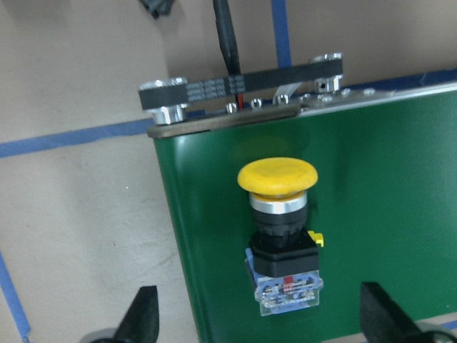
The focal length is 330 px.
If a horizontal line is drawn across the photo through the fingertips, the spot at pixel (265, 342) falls below it.
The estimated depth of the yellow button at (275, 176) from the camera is 6.4 inches.
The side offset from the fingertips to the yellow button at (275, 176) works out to 0.4 inches right.
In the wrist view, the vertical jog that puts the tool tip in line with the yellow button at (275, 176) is 2.2 inches up.
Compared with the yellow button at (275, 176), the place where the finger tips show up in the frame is lower.
